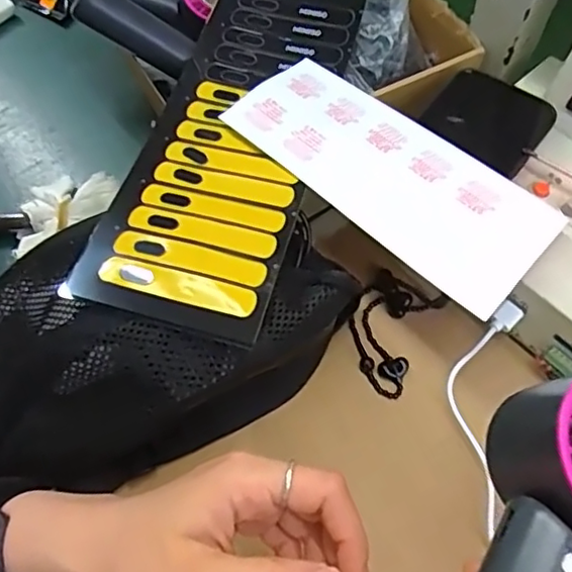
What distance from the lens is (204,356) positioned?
1.105ft

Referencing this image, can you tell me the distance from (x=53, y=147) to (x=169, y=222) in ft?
0.65

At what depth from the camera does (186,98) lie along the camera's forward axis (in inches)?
16.32

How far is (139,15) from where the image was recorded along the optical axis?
414mm

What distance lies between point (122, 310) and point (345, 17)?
0.937 feet

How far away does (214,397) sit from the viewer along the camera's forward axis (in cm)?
34.4

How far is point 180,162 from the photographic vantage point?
15.23 inches

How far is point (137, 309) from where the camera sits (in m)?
0.34

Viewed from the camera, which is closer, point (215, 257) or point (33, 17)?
point (215, 257)

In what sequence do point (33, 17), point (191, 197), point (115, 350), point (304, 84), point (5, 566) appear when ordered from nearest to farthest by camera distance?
point (5, 566) → point (115, 350) → point (191, 197) → point (304, 84) → point (33, 17)

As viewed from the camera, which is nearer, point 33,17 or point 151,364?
point 151,364

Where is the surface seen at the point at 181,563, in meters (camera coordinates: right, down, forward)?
(-0.041, 0.104, 0.246)

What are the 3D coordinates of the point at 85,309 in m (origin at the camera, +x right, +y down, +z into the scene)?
(-0.113, 0.013, 0.339)

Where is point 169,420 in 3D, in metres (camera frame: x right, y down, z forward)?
(-0.064, 0.072, 0.342)

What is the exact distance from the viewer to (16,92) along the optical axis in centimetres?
51.8

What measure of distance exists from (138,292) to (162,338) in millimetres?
29

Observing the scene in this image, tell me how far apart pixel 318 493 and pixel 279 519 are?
0.137ft

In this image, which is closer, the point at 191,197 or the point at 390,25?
the point at 191,197

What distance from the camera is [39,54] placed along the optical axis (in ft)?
1.74

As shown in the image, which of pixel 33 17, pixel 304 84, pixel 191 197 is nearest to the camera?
pixel 191 197

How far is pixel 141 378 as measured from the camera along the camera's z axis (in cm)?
33.7

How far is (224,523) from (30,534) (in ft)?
0.32

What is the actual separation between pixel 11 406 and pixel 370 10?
1.227ft
